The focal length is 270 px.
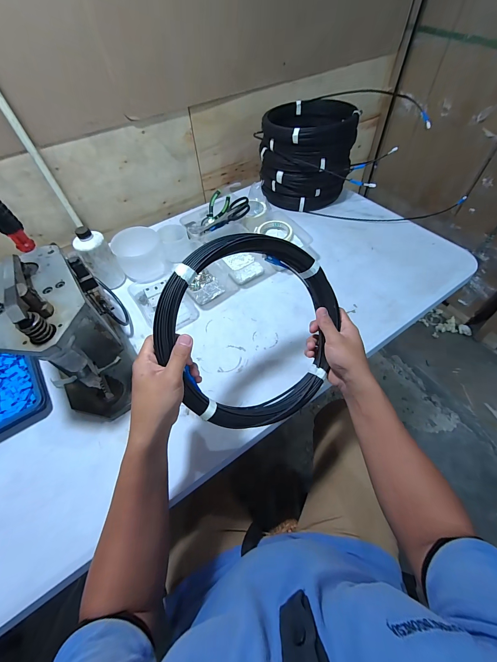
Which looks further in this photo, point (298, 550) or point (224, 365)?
point (224, 365)

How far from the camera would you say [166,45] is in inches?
27.87

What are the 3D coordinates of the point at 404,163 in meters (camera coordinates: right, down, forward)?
(0.747, -0.802, 1.284)

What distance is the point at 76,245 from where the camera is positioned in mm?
622

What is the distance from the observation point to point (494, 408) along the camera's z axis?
3.862ft

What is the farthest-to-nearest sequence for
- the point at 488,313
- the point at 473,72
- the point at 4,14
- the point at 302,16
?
1. the point at 488,313
2. the point at 473,72
3. the point at 302,16
4. the point at 4,14

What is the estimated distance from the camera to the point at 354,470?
0.553 m

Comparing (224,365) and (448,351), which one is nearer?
(224,365)

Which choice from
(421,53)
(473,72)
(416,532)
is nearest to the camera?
(416,532)

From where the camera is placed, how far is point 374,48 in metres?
0.996

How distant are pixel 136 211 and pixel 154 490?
3.020 feet

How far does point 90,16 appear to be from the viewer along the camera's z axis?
0.617 m

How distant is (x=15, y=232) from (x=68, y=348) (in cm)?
25.7

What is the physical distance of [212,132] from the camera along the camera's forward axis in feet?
3.003

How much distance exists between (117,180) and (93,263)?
0.370 meters

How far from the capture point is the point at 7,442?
0.506 m

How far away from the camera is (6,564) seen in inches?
15.59

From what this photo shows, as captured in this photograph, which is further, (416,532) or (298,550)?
(298,550)

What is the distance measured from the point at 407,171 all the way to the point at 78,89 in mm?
1354

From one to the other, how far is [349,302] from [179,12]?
85.3 cm

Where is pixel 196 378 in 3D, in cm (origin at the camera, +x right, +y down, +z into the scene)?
(-7.4, 6.8, 38.1)

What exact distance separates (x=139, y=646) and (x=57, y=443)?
1.146ft

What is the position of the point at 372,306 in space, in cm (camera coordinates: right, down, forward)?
(29.9, -5.8, 64.7)
